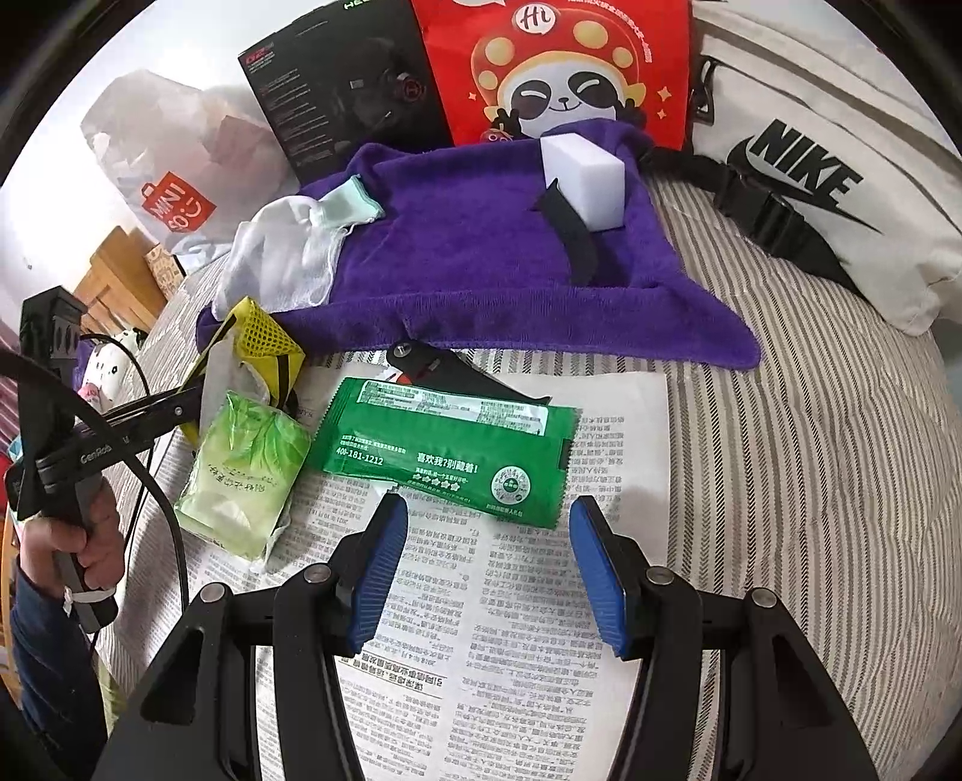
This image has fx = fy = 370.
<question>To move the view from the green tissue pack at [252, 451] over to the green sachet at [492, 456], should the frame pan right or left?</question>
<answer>right</answer>
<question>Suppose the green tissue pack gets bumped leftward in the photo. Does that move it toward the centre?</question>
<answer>no</answer>
